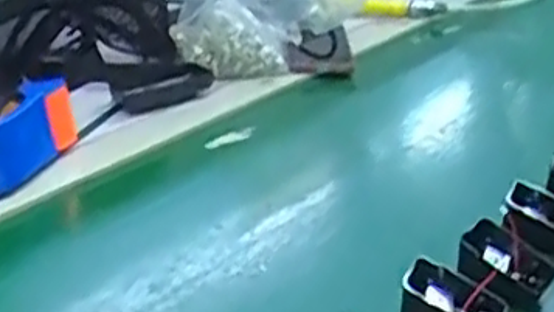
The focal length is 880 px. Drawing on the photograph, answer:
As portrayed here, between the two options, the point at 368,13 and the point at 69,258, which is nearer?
the point at 69,258

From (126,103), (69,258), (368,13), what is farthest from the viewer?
(368,13)

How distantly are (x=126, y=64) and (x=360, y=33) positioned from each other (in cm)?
51.1

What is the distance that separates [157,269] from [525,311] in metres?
0.274

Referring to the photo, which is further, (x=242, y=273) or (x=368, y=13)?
(x=368, y=13)

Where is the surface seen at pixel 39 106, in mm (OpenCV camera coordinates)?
(-213, -45, 778)

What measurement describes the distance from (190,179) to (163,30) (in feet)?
0.788

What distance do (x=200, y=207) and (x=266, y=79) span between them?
183mm

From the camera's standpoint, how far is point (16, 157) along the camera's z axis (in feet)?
2.516

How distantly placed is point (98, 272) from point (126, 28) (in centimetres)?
32.9

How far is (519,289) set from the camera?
65.9 cm

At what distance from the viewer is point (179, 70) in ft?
3.168

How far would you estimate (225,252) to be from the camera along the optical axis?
2.284 feet

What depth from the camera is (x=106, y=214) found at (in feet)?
2.693

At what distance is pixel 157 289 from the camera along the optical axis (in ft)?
2.145

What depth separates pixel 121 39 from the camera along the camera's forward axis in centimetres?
104.0

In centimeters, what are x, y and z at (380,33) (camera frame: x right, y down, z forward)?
(16.2, -19.2, 138.7)

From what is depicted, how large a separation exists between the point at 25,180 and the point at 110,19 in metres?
0.315

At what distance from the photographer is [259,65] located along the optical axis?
1.008 meters

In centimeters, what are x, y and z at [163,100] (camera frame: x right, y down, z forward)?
(-12.1, -6.0, 93.2)

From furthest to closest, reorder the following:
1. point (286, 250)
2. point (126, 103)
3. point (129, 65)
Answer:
point (129, 65) → point (126, 103) → point (286, 250)

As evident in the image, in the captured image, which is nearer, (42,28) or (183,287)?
(183,287)

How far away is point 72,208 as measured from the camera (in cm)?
81.7
